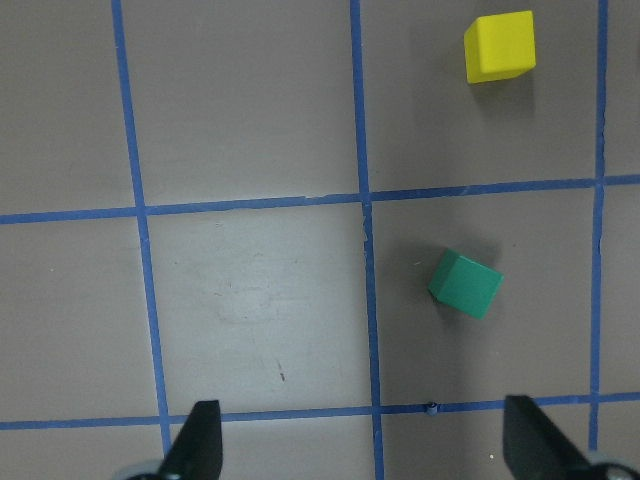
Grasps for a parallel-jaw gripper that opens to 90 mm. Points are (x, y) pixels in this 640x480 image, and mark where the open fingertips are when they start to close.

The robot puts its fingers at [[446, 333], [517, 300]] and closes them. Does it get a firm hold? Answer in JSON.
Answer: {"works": false, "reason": "slips"}

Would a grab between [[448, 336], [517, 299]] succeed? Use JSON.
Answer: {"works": false, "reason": "slips"}

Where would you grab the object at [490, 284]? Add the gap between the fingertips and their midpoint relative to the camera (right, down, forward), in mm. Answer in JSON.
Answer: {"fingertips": [[457, 243], [466, 316]], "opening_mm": 78, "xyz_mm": [143, 40, 476]}

